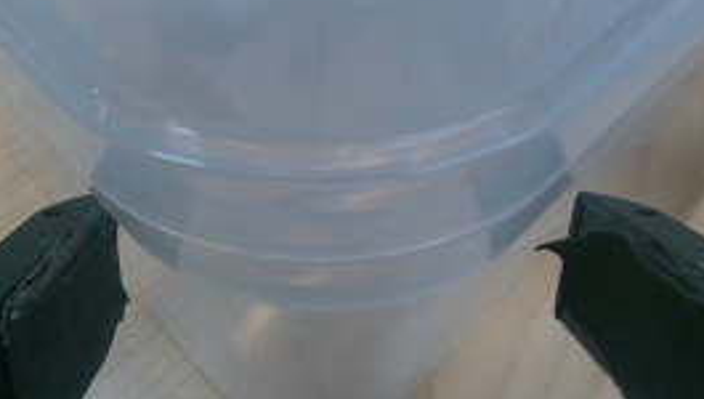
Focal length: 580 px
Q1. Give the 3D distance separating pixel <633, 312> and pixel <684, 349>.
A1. ~0.9 centimeters

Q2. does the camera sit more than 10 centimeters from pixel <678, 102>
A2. Yes

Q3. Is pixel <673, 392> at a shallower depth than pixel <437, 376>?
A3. Yes

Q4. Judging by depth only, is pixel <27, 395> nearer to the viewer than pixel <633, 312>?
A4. Yes

